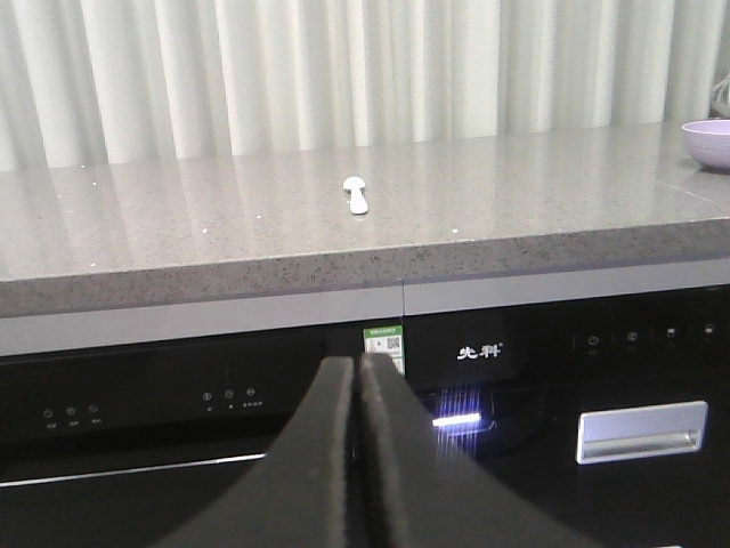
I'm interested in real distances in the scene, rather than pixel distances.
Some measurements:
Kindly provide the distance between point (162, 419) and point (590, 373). 50.6 centimetres
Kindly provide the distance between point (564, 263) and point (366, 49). 70.1 centimetres
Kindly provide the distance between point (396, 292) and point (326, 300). 7.7 centimetres
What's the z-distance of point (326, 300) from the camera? 62.0 centimetres
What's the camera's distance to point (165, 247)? 64.4 centimetres
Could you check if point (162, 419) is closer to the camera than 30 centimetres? no
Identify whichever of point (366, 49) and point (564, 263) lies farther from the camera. point (366, 49)
